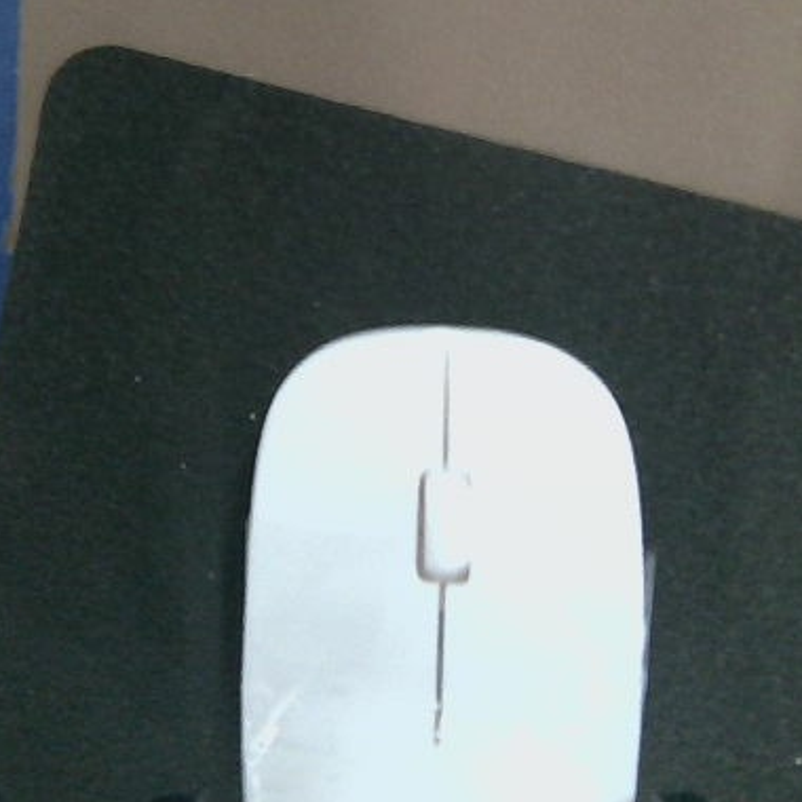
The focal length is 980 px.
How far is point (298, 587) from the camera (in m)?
0.149
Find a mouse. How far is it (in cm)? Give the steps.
Location: (446, 604)
Edge pixels: (245, 565), (644, 565)
Apparent size = 644 - 245 = 399 px
Real size ≈ 6.1 cm
Depth = focal length · real size / apparent size = 980 · 6.1 / 399 = 15.0 cm
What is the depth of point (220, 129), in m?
0.156
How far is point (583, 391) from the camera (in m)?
0.152
